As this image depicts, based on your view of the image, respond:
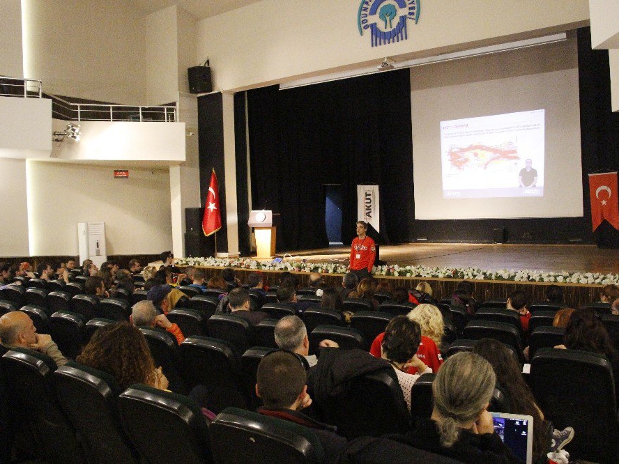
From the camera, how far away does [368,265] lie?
26.6 ft

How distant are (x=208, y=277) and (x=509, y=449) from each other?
10.1 meters

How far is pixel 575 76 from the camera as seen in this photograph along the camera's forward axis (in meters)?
12.5

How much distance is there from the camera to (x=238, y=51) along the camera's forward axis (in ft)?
41.8

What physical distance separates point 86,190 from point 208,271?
458 cm

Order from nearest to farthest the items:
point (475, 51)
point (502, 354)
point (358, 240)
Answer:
point (502, 354), point (358, 240), point (475, 51)

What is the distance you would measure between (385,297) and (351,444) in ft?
13.8

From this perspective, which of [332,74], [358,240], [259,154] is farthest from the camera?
[259,154]

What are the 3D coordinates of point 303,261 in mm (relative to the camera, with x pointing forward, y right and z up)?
(10160, -109, -551)

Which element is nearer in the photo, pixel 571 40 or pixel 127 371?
pixel 127 371

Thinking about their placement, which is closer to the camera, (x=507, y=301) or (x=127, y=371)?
(x=127, y=371)

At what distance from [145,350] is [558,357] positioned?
6.01 feet

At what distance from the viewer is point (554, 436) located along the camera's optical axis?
2.09m

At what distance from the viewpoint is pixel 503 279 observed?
23.9ft

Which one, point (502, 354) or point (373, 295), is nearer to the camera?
point (502, 354)

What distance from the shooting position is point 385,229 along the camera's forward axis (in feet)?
53.9

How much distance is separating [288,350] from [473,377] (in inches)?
49.3

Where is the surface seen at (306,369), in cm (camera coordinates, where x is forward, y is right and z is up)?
(233, -1, -59)

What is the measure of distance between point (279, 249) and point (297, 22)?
20.4 ft

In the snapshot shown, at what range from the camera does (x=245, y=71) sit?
41.4 feet

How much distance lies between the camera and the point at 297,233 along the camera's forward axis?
52.9 feet

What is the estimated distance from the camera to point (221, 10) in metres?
13.0

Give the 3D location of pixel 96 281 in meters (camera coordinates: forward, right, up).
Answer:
(5.90, -2.29, -0.54)
